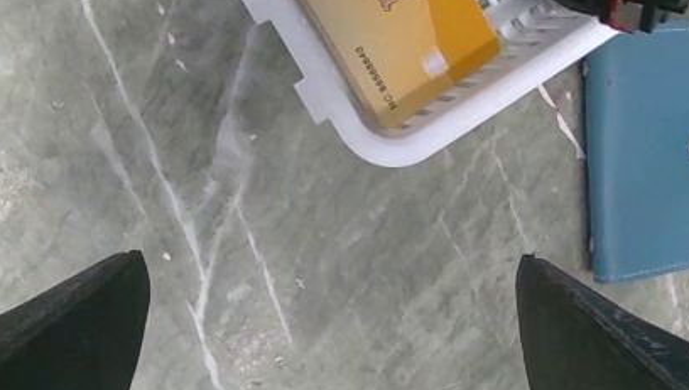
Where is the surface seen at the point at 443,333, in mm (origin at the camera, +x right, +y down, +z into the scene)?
(40, 56, 296)

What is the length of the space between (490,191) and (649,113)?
72 mm

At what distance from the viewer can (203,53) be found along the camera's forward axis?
0.255m

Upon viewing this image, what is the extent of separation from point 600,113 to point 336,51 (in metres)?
0.114

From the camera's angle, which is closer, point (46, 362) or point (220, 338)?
point (46, 362)

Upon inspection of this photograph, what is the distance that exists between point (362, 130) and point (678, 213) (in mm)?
154

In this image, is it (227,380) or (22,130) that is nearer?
(22,130)

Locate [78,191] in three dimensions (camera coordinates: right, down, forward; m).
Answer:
(-0.090, -0.001, 0.249)

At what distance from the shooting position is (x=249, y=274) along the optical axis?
0.270 m

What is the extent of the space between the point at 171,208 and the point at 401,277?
0.092 m

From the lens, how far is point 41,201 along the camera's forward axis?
0.246m

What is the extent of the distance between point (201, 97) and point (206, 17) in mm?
28

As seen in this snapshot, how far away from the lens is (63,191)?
0.248 metres

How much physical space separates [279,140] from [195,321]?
72 mm

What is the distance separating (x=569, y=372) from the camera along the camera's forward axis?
11.1 centimetres

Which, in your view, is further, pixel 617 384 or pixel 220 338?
pixel 220 338

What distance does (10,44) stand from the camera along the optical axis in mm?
237

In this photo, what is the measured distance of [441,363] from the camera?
29.7 centimetres

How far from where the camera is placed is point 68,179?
0.248m

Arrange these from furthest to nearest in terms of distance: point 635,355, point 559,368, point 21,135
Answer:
1. point 21,135
2. point 559,368
3. point 635,355

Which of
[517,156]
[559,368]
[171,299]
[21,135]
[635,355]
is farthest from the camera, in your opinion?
[517,156]

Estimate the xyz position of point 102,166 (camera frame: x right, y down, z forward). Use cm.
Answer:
(-8.2, -1.0, 25.0)

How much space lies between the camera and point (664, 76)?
0.959ft
